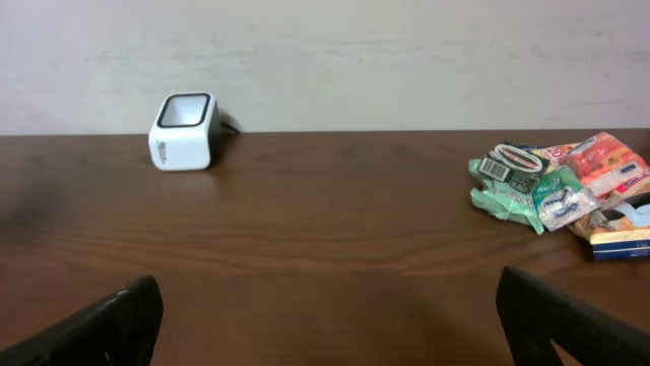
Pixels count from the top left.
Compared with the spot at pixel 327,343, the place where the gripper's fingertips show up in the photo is higher.
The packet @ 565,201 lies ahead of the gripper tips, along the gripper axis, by 24.1 centimetres.
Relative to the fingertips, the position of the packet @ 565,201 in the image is higher.
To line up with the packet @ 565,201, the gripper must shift right.
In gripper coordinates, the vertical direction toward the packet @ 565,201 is down.
